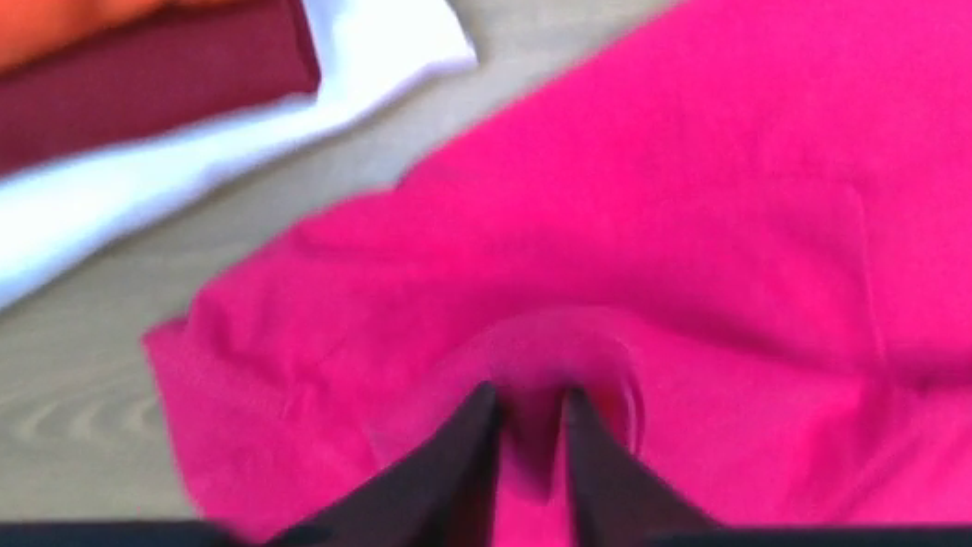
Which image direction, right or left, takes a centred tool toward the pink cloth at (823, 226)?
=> right
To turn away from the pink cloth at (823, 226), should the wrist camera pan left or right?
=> left
